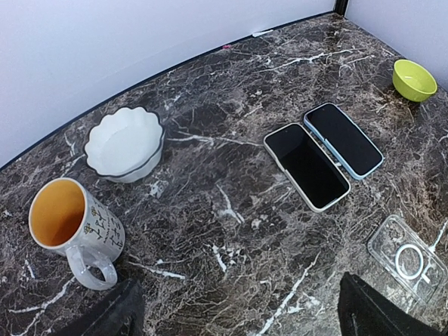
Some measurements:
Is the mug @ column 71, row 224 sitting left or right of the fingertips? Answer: Left
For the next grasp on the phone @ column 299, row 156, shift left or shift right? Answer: Right
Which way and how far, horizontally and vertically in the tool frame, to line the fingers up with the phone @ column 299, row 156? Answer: 96 mm right, 74 mm down
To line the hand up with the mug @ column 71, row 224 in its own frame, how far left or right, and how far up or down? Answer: 226 mm left, 116 mm down
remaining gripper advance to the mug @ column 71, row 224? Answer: 169 mm
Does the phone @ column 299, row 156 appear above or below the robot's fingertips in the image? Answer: Above
